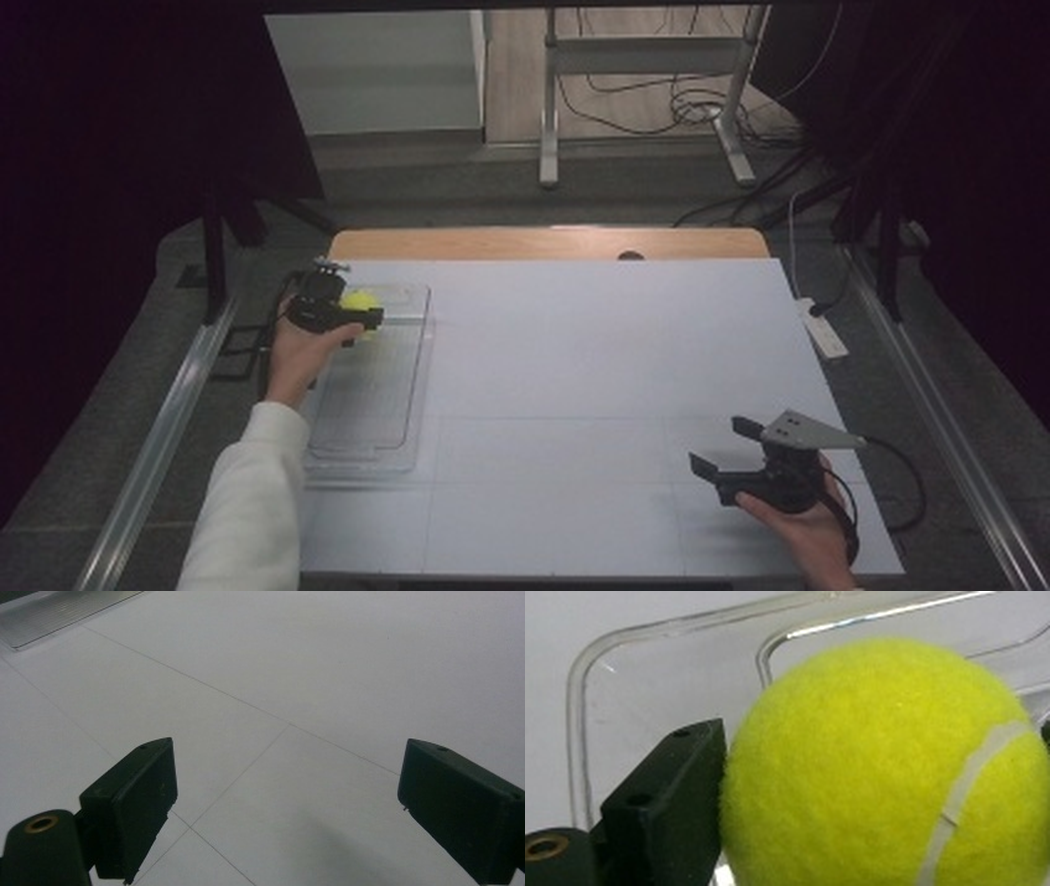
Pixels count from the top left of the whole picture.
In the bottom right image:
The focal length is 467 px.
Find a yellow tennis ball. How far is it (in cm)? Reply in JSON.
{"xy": [885, 803], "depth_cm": 7.7}
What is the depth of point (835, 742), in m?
0.081
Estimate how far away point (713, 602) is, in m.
0.189
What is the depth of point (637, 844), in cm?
7.4
